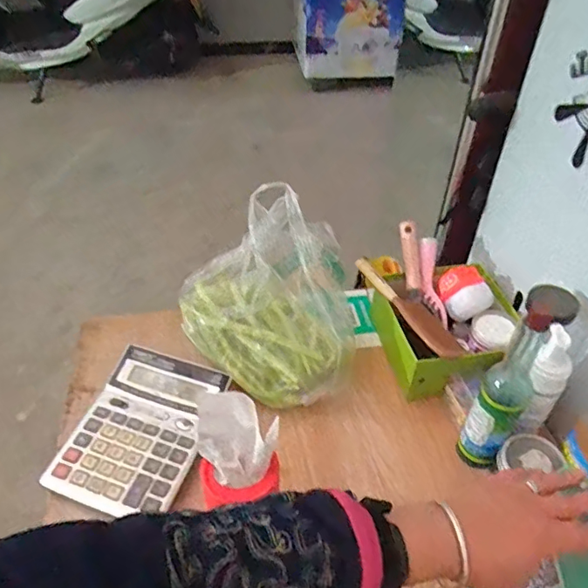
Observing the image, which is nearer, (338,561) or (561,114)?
(338,561)

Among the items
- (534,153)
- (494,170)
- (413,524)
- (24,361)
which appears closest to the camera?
(413,524)

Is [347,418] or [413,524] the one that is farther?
[347,418]

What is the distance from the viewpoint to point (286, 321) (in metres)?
0.660

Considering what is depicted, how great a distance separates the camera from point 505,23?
2.018 ft

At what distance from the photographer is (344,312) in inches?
29.74

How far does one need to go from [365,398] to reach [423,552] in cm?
33.3

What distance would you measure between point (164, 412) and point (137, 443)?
0.047 m

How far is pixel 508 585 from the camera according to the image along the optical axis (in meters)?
0.384

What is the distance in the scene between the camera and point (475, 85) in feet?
2.176

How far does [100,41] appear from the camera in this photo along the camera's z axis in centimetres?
252.7

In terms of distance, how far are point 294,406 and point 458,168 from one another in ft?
1.330

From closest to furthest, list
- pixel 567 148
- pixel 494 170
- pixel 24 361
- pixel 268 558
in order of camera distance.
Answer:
pixel 268 558 → pixel 567 148 → pixel 494 170 → pixel 24 361

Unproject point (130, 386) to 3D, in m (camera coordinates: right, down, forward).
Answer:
(-0.204, 0.116, 0.657)

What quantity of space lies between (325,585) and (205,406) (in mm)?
172

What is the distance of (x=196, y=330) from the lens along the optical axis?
2.255 feet

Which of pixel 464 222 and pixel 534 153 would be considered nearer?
pixel 534 153

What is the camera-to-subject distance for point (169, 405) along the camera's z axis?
2.108 ft

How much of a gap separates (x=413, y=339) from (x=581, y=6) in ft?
1.360

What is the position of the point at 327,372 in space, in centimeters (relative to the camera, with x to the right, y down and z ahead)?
(4.2, 9.7, 65.1)

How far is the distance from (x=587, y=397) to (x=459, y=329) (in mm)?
207

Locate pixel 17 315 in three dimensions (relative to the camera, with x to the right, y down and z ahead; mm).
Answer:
(-798, 62, 1519)

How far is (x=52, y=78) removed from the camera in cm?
253.0
